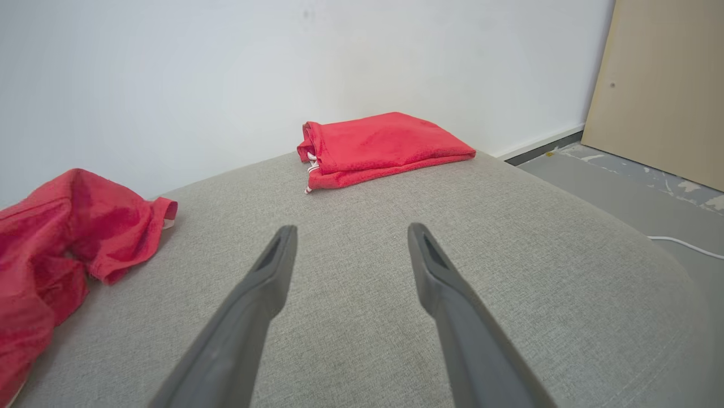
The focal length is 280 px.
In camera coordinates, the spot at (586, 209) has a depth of 258 mm.
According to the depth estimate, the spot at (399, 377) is 163 mm from the camera.
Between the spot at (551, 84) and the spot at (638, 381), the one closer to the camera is the spot at (638, 381).
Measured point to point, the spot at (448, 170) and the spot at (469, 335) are 295 mm apart.
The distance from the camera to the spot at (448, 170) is 335 mm.
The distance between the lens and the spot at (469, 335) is 67 mm.
